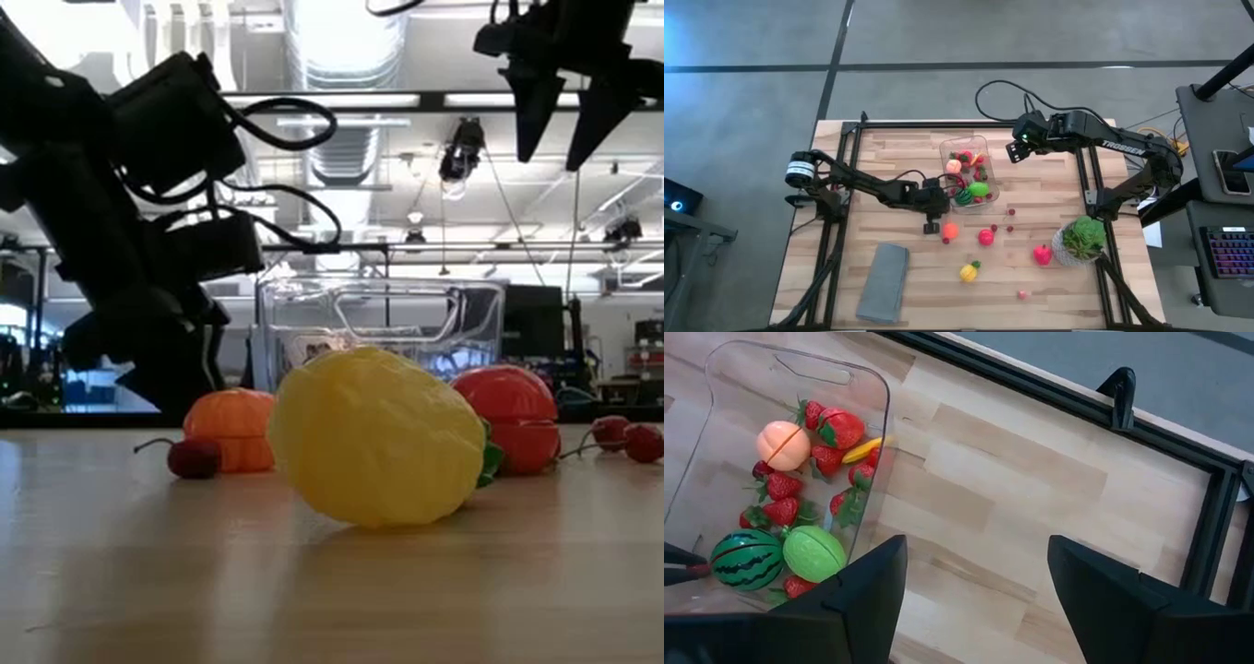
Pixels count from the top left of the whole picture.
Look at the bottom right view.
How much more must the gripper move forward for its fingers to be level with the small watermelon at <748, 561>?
143 millimeters
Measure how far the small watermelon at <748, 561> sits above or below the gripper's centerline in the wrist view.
98 millimeters down
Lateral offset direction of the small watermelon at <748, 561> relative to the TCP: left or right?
left
